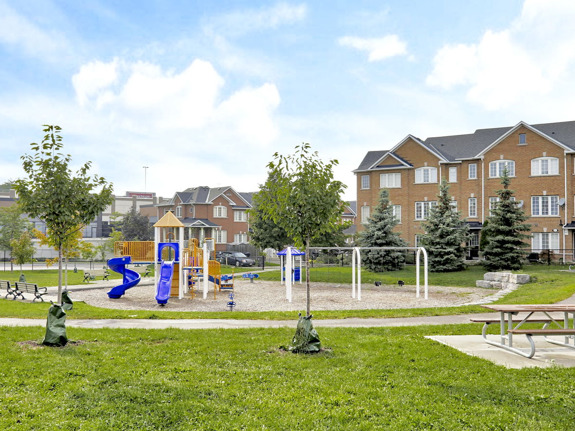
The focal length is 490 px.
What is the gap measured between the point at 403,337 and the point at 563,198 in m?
34.9

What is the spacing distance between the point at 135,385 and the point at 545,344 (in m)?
8.74

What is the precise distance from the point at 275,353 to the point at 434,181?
3765 centimetres

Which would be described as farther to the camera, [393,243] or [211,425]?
[393,243]

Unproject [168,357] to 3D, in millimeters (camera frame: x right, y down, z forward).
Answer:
(-2302, 2751, 9546)

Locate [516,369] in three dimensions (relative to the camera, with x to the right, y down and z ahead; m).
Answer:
(3.96, 2.67, 8.47)

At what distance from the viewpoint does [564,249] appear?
39.0 metres

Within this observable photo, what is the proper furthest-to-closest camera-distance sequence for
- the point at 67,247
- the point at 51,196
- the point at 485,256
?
the point at 485,256 → the point at 67,247 → the point at 51,196

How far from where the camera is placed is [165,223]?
2393cm

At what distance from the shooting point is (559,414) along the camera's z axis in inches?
256

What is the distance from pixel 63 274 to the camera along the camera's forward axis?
38.1 m

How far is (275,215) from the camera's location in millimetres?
11901

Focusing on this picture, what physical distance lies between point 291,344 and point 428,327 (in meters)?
4.49

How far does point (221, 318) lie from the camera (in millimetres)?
15235

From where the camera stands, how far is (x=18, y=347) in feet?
34.3

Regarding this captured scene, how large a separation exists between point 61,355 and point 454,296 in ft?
59.5

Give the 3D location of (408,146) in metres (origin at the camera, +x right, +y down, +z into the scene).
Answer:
(11.47, -6.56, 45.60)

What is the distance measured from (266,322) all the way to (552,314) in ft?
28.3

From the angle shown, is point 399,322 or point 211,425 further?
point 399,322

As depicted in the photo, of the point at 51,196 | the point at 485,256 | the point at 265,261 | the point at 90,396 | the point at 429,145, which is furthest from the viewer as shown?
the point at 265,261

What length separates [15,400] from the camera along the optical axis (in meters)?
7.10

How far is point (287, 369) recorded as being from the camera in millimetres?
8686

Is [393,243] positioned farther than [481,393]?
Yes
